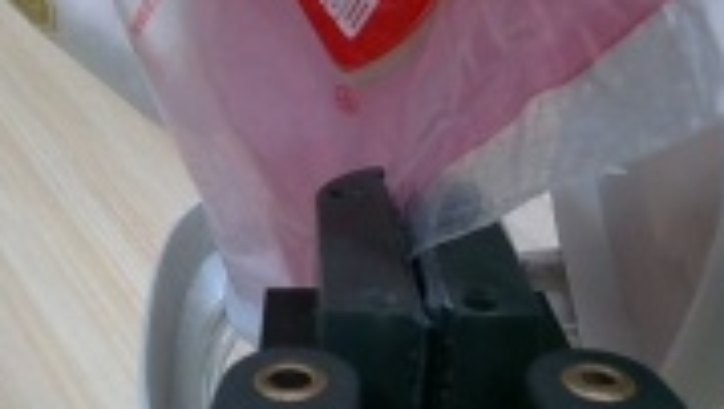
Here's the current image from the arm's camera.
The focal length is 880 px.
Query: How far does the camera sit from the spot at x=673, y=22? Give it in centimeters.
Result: 7.3
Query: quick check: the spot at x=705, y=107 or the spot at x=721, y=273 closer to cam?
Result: spot at x=705, y=107
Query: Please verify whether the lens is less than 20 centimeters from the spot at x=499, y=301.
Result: Yes
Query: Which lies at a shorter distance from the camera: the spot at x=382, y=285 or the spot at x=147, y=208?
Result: spot at x=382, y=285
